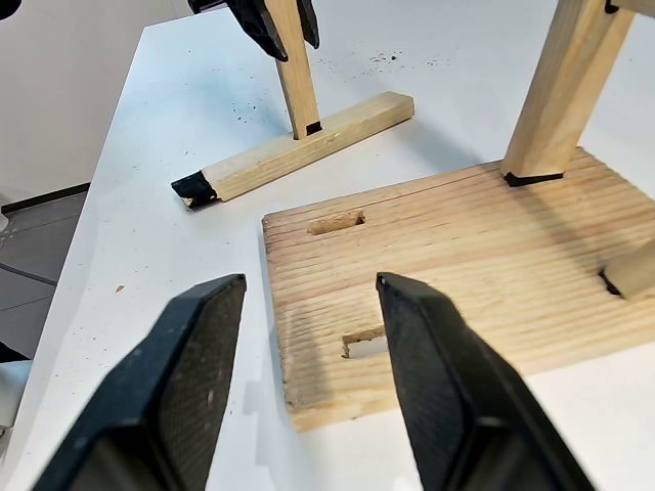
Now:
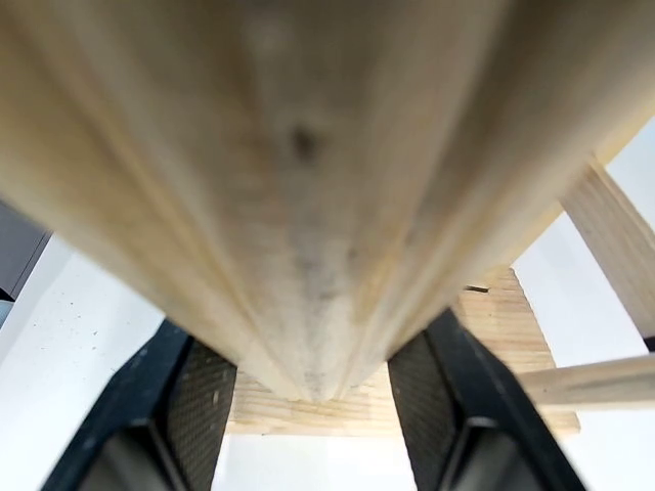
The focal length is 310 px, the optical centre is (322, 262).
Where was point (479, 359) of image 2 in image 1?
on the gripper
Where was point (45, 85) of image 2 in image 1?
out of view
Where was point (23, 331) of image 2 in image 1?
[47, 391]
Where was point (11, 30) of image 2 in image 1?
out of view
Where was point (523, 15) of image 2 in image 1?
out of view
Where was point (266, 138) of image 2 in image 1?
out of view
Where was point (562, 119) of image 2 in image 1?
out of view
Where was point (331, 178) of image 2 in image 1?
out of view
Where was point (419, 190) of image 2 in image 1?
out of view
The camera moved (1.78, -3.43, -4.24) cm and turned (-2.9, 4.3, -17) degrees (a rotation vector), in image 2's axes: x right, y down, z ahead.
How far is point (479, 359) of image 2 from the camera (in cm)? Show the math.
In image 1: it moves with the camera, so can't triangulate
Depth by eye ~ 6.2 cm
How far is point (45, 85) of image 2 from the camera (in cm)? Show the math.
In image 1: out of view, so can't triangulate
Depth by eye ~ 3.3 cm
